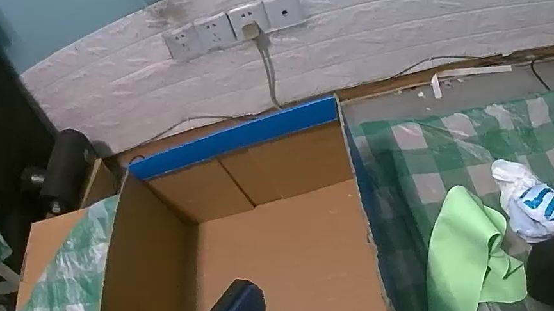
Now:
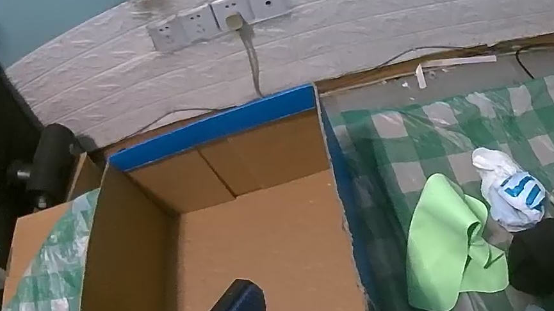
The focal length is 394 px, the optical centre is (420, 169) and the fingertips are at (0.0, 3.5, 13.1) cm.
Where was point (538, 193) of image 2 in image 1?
out of view
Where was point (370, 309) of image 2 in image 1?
out of view
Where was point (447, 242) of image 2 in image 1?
[467, 253]
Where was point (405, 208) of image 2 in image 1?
[426, 219]
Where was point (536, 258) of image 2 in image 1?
out of view
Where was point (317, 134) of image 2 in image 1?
[340, 146]
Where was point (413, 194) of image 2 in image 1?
[433, 206]
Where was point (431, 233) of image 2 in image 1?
[452, 244]
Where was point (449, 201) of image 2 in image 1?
[469, 212]
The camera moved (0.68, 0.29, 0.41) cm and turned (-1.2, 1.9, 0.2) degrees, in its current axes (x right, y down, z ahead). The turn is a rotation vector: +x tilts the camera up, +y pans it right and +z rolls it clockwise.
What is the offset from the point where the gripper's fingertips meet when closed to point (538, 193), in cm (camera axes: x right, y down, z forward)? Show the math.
Same point in image 1: out of view, so can't triangulate
Depth ≈ 32.4 cm
Right of the camera ≈ 10.1 cm
Down from the camera ≈ 2.1 cm
From the fingertips = (right, down, depth) - fingertips = (10.1, 2.1, 32.4) - (0.0, 3.5, 13.1) = (10.1, -1.4, 19.3) cm
Would the fingertips close on that exact spot? no
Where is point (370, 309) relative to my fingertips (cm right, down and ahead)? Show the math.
Same point in image 1: out of view, so can't triangulate
Depth ≈ 19.7 cm
Right of the camera ≈ -2.6 cm
Down from the camera ≈ 7.4 cm
From the fingertips = (right, down, depth) - fingertips = (-2.6, 7.4, 19.7) - (0.0, 3.5, 13.1) = (-2.6, 3.9, 6.6) cm
Would the fingertips close on that exact spot? no
